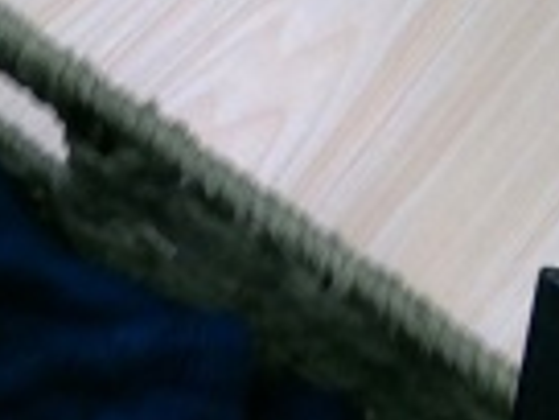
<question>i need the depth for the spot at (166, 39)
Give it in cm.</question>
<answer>30.6 cm</answer>
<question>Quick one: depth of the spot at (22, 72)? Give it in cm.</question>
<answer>16.1 cm</answer>
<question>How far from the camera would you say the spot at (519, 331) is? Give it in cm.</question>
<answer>28.1 cm</answer>
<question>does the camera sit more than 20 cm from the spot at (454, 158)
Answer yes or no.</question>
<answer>yes</answer>
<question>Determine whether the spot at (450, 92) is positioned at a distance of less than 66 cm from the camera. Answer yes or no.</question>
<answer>yes</answer>
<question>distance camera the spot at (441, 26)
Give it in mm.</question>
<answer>326 mm</answer>
